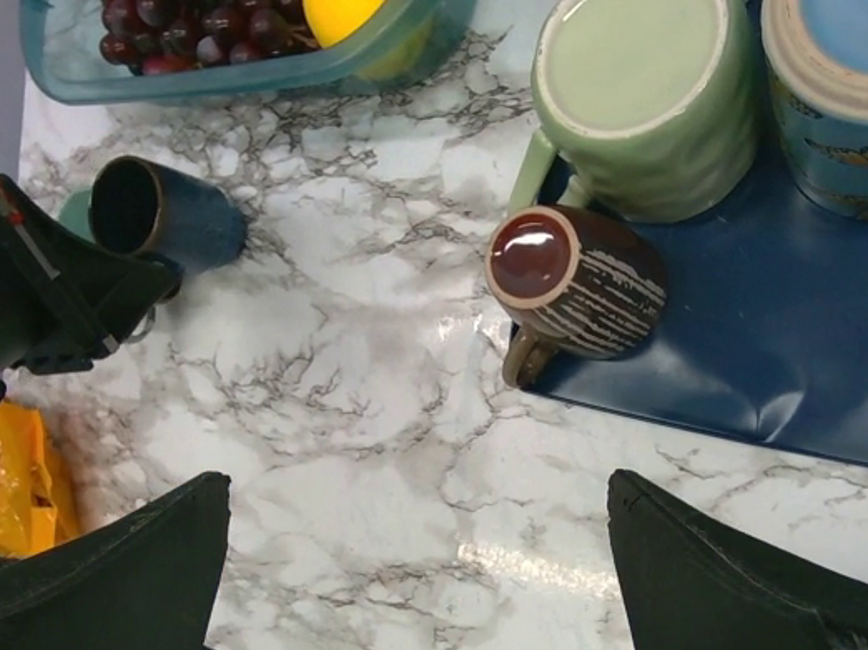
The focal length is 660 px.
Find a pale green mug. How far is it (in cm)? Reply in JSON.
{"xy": [644, 83], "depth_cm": 23.9}
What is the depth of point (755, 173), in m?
0.301
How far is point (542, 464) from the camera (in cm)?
35.3
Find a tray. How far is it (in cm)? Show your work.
Pixel: (813, 333)
Edges: (749, 443), (805, 200)
Size in the image = sqrt((805 - 749)^2 + (443 - 200)^2) = 249 px
Actual size: about 11.2 cm
Depth = focal length * actual size / size in the image = 660 * 11.2 / 249 = 29.7 cm
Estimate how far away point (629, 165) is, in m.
0.253
